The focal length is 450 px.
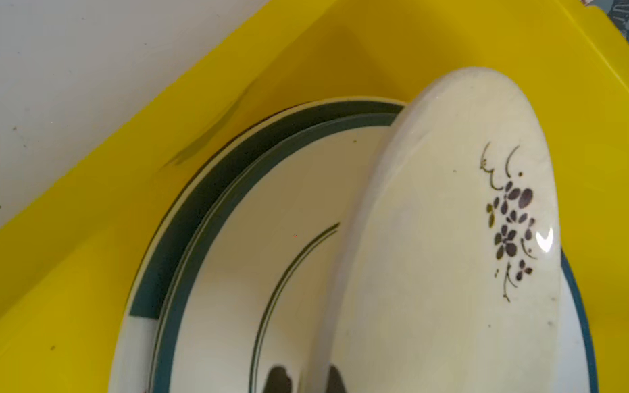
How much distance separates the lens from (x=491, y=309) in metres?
0.175

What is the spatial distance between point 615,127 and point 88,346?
21.7 centimetres

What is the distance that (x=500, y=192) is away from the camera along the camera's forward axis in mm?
165

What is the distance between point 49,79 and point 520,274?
19.8 cm

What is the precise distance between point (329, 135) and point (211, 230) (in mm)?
56

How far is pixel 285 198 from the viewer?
16.2 cm

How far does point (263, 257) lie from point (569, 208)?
157 mm

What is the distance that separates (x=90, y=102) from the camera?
0.184m

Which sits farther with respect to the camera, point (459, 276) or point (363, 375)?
point (459, 276)

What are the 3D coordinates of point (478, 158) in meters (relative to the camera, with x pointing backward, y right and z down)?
(-0.154, 0.055, -0.013)

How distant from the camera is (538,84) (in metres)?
0.191

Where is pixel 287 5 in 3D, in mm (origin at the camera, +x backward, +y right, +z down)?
(-115, -7, -48)

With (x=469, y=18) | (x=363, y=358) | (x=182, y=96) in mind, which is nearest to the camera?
(x=182, y=96)

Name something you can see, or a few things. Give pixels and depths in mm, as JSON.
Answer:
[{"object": "cream floral plate", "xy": [441, 279], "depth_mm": 155}]

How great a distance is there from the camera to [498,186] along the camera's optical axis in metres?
0.164

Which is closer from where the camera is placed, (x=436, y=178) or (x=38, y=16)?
(x=436, y=178)

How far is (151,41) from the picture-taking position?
196mm

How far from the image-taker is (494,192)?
0.163 meters
